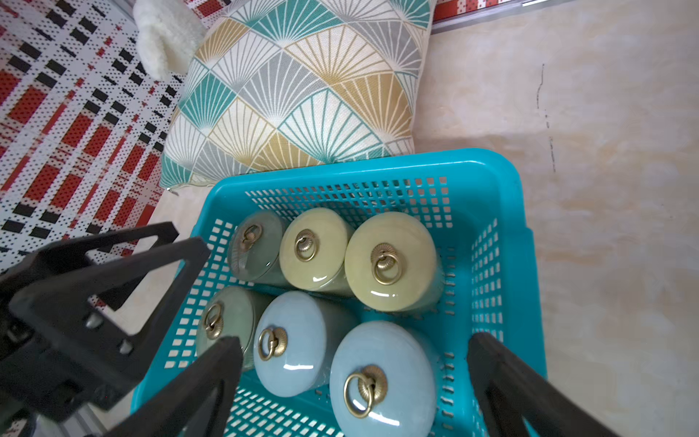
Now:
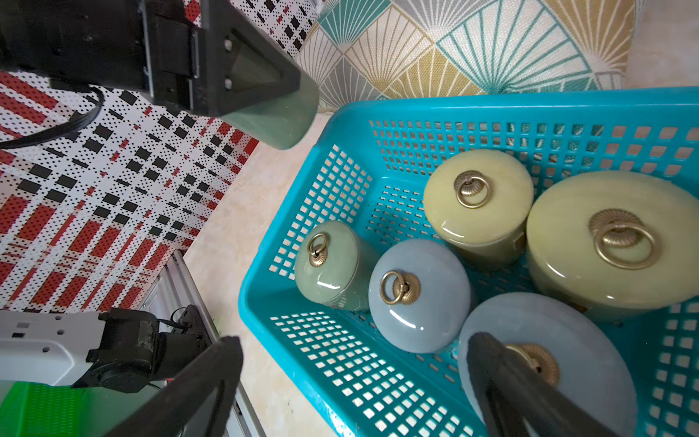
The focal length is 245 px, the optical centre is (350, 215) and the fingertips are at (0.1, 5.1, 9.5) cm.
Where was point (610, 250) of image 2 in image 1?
[383, 273]
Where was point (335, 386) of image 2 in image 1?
out of view
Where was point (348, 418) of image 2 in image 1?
out of view
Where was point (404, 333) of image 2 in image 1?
[286, 380]
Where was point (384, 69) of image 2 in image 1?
[244, 148]
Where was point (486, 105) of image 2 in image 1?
[319, 174]
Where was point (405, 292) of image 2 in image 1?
[276, 346]
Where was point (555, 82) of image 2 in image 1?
[362, 153]
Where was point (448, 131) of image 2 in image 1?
[300, 193]
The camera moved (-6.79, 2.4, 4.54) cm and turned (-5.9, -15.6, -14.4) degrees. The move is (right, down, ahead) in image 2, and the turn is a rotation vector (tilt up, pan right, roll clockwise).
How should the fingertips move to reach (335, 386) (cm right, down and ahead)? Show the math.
Same point in image 1: out of view, so can't triangulate
Depth ≈ 18.6 cm
Right of the camera ≈ -1.2 cm
Down from the camera ≈ 12.1 cm
From the fingertips = (right, down, depth) - fingertips = (-1.2, 12.1, 18.6) - (0.1, 5.1, 9.5) = (-1.3, 7.0, 9.1) cm
Would the fingertips close on that exact spot? no
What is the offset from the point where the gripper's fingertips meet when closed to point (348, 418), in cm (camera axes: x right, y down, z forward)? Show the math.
Same point in image 1: out of view, so can't triangulate
Depth ≈ 16.1 cm
Right of the camera ≈ -0.1 cm
Down from the camera ≈ 12.5 cm
From the fingertips = (right, down, depth) - fingertips = (-0.1, 12.5, 16.1) - (0.1, 5.1, 9.5) = (-0.2, 7.4, 6.6) cm
Would the fingertips close on that exact spot? no
